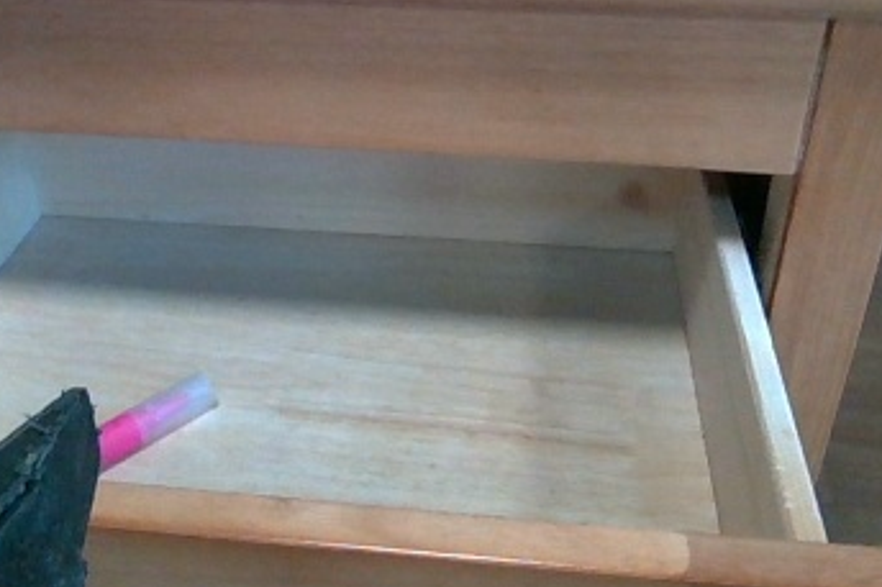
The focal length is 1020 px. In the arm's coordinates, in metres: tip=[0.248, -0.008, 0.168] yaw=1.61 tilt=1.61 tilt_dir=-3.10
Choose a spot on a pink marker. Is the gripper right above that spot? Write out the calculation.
Pink marker: pixel (152, 426)
Going straight down, the gripper lands: below the image
Offset right in the image ≈ -0.119 m
Offset up in the image ≈ 0.239 m
Image right, in the arm's axes = (cos(yaw), sin(yaw)) = (cos(1.61), sin(1.61)) = (-0.039, 0.999)
Image up, in the arm's axes = (-sin(yaw), cos(yaw)) = (-0.999, -0.039)
Move = offset right · image right + offset up · image up = -0.119 · (-0.039, 0.999) + 0.239 · (-0.999, -0.039) = (-0.234, -0.128) m
Goal = tip + move = (0.248, -0.008) + (-0.234, -0.128) = (0.014, -0.136) m
Distance to move = √((-0.234)² + (-0.128)²) = 0.267 m
Lined up (within 0.02 m)? 0.267 ≥ 0.02, so no
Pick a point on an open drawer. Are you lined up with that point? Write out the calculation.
Open drawer: pixel (360, 549)
Going straight down, the gripper lands: below the image
Offset right in the image ≈ -0.023 m
Offset up in the image ≈ 0.092 m
Image right, in the arm's axes = (cos(yaw), sin(yaw)) = (cos(1.61), sin(1.61)) = (-0.039, 0.999)
Image up, in the arm's axes = (-sin(yaw), cos(yaw)) = (-0.999, -0.039)
Move = offset right · image right + offset up · image up = -0.023 · (-0.039, 0.999) + 0.092 · (-0.999, -0.039) = (-0.091, -0.027) m
Goal = tip + move = (0.248, -0.008) + (-0.091, -0.027) = (0.157, -0.035) m
Distance to move = √((-0.091)² + (-0.027)²) = 0.095 m
Lined up (within 0.02 m)? 0.095 ≥ 0.02, so no
